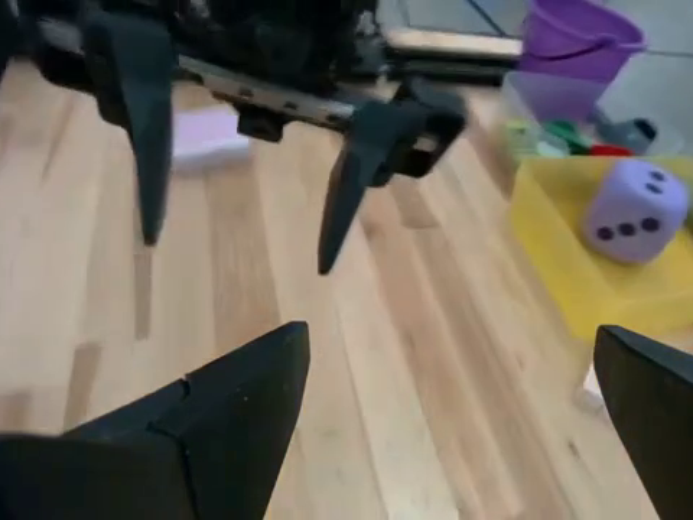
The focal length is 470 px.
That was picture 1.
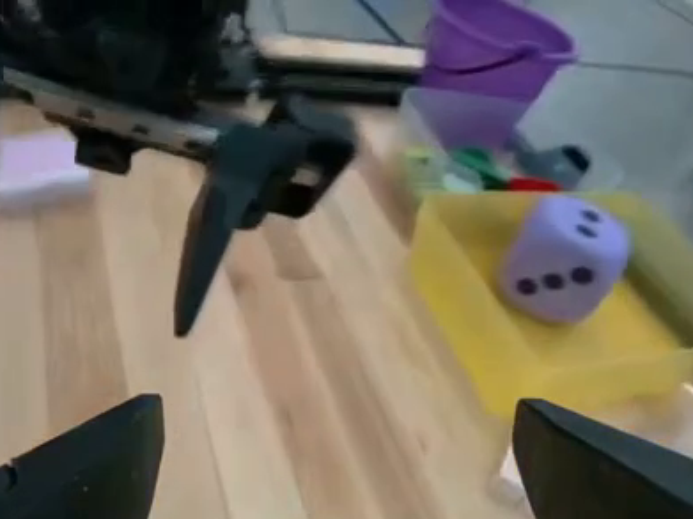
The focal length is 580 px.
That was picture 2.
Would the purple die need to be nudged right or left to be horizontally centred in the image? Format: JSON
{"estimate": "left"}
